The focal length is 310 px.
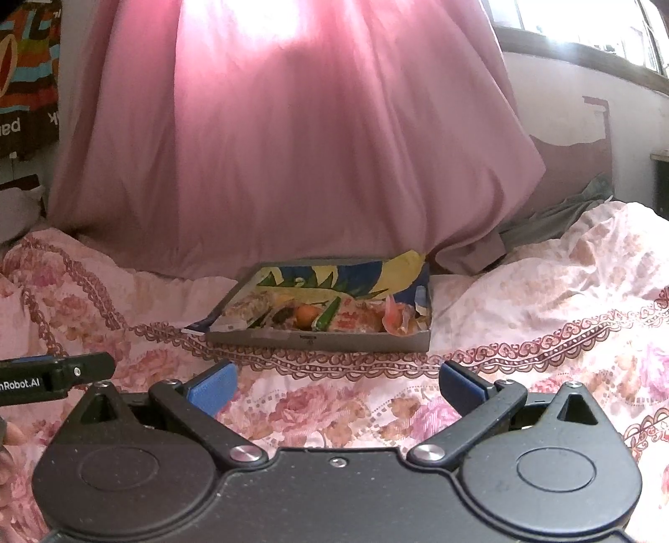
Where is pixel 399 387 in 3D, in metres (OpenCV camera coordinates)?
(0.073, 0.117, 0.353)

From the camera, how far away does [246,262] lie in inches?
29.44

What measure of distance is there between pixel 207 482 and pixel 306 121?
2.471 ft

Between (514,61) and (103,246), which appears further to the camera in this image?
(103,246)

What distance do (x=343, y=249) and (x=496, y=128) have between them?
416mm

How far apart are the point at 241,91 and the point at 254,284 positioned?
0.48 meters

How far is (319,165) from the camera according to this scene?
68.3cm

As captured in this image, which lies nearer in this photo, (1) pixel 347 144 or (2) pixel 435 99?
(2) pixel 435 99

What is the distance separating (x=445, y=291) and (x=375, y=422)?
11.06 inches

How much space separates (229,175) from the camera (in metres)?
0.72

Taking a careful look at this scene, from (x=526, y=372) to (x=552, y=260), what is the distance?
27.5cm

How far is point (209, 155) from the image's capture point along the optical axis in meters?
0.69

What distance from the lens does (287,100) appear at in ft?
2.14

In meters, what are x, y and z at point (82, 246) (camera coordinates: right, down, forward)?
(-0.702, -0.117, 0.643)

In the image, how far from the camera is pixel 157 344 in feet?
1.59

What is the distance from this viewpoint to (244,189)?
28.96 inches

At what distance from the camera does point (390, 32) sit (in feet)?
1.58

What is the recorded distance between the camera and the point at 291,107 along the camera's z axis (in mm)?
657

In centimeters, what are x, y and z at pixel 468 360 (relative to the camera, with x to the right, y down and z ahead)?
(17.2, 9.5, 37.9)

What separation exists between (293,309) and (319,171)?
36.8cm

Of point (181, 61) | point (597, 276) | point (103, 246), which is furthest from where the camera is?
point (103, 246)

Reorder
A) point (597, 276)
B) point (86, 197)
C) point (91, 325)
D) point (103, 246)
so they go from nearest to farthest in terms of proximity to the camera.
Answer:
point (597, 276) < point (91, 325) < point (86, 197) < point (103, 246)

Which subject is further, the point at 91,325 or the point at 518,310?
the point at 91,325
